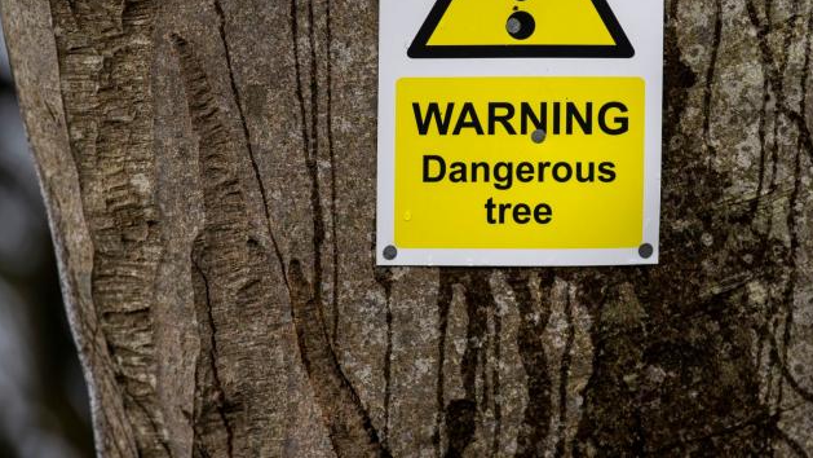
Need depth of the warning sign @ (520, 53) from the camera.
~138.4 cm
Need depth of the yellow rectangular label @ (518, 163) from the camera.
~138.4 cm
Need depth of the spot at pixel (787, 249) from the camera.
~136.7 cm
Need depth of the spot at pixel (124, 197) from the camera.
~142.6 cm
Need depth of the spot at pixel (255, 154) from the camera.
~138.4 cm
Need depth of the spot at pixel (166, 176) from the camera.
~141.1 cm
